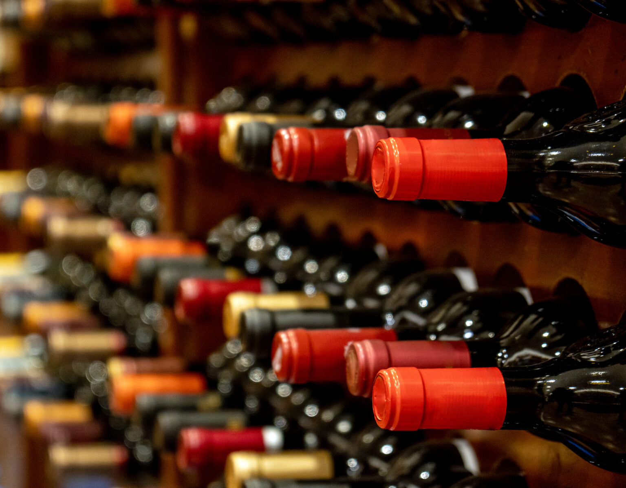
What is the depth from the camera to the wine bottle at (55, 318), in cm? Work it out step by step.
Edges: (22, 321), (97, 319)
Real size parallel to the image plane: about 8.6 cm
Size in the image = sqrt((97 - 22)^2 + (321 - 319)^2) = 75 px
Focal length: about 1900 px
Depth = focal length * real size / size in the image = 1900 * 8.6 / 75 = 217.9 cm
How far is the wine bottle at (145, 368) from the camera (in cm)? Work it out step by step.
Edges: (107, 367), (184, 362)
Real size parallel to the image plane: about 6.2 cm
Size in the image = sqrt((184 - 107)^2 + (367 - 362)^2) = 77 px
Depth = focal length * real size / size in the image = 1900 * 6.2 / 77 = 153.0 cm
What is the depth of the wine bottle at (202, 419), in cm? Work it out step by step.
Edges: (154, 426), (246, 425)
Real size parallel to the image plane: about 6.3 cm
Size in the image = sqrt((246 - 154)^2 + (426 - 425)^2) = 92 px
Depth = focal length * real size / size in the image = 1900 * 6.3 / 92 = 130.1 cm
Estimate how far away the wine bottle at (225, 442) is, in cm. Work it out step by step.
Edges: (177, 449), (283, 447)
Real size parallel to the image plane: about 6.7 cm
Size in the image = sqrt((283 - 177)^2 + (449 - 447)^2) = 106 px
Depth = focal length * real size / size in the image = 1900 * 6.7 / 106 = 120.1 cm
